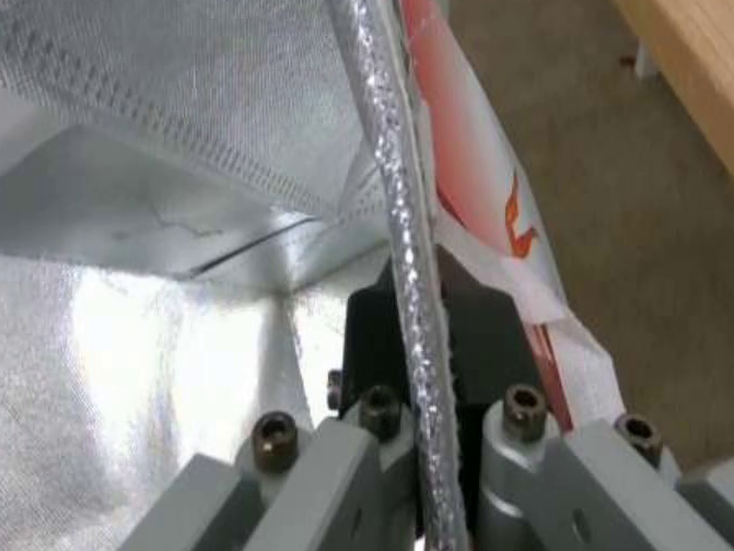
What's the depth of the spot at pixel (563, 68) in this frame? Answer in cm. 127.3cm.
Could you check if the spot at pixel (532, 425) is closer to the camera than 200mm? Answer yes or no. Yes.
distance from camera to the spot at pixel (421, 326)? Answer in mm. 95mm.
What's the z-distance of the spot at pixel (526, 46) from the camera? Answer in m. 1.330m.
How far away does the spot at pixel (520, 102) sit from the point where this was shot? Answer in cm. 124.8cm.
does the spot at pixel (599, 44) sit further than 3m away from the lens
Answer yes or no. No.
